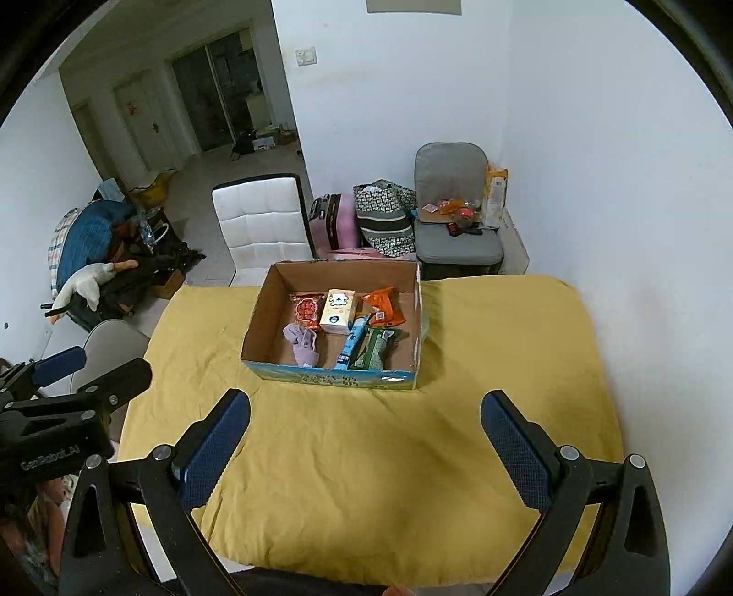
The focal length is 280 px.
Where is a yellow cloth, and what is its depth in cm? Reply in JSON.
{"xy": [390, 459], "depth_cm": 48.0}
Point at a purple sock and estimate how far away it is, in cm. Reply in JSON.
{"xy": [303, 344], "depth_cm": 58.0}
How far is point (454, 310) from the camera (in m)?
0.656
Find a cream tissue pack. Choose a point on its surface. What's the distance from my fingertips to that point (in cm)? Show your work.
Where the fingertips would meet: pixel (366, 389), depth ≈ 12.9 cm
Cream tissue pack: pixel (338, 311), depth ≈ 63.1 cm
Forward = object depth − fingertip depth = 63.1 − 12.9 = 50.2 cm
Right of the fingertips ≈ -5.8 cm
Down from the fingertips ≈ -3.9 cm
Distance = √(forward² + right² + down²) = √(50.2² + (-5.8)² + (-3.9)²) = 50.7 cm
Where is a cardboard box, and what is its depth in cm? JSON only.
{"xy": [257, 321], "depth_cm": 58.2}
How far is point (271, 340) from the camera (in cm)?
64.4
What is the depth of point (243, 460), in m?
0.491
